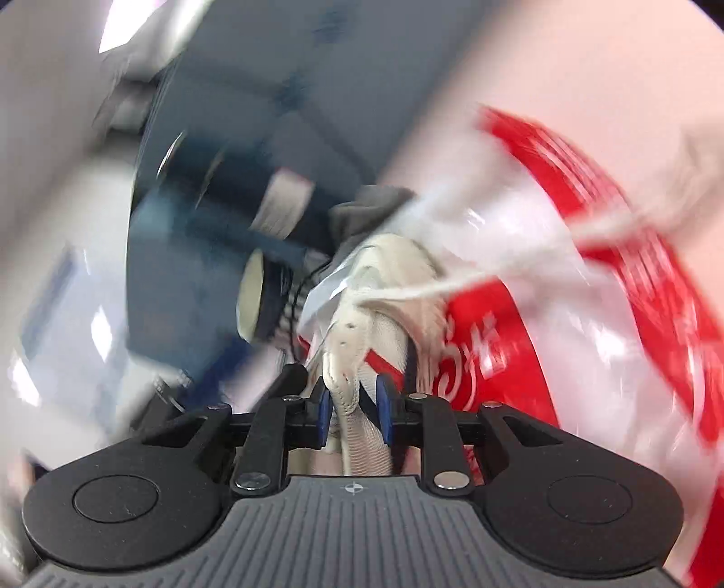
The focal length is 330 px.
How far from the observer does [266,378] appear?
1.756 ft

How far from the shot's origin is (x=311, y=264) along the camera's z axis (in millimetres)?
390

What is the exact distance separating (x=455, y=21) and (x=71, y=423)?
2407mm

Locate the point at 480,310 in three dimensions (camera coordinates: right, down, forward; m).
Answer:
(0.076, 0.006, 0.187)

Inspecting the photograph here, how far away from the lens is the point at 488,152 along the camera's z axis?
0.641 ft

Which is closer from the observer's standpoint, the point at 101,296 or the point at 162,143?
the point at 162,143

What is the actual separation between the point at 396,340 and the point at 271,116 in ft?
0.943

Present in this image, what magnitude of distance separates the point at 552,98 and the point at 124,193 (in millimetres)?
3512

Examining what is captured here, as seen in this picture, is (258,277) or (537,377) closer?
(537,377)

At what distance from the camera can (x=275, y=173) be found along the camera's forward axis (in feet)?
1.023

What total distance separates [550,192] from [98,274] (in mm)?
2832

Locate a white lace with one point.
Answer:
(431,289)

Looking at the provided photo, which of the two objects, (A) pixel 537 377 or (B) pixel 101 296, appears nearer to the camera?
(A) pixel 537 377

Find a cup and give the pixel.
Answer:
[253,294]

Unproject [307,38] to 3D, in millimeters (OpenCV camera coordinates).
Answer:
(-43, -271, 268)

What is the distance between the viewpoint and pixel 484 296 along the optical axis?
18.7 cm

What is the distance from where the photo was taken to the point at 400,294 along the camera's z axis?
0.182 metres

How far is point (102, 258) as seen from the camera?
7.132 feet

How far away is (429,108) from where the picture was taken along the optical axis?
33.4 centimetres
